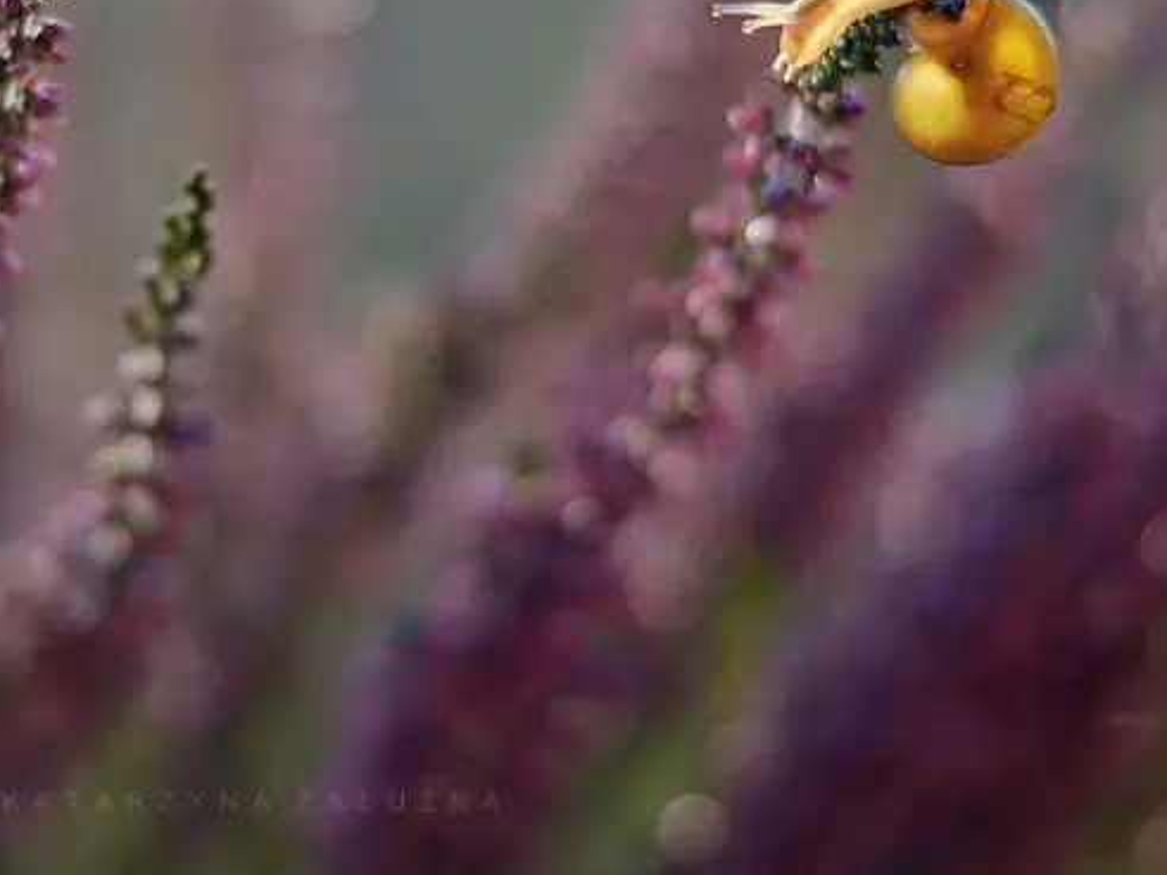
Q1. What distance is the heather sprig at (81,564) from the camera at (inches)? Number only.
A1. 10.0

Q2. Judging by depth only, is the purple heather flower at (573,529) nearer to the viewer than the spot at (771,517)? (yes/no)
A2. Yes

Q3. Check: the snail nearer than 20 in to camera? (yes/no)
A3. Yes

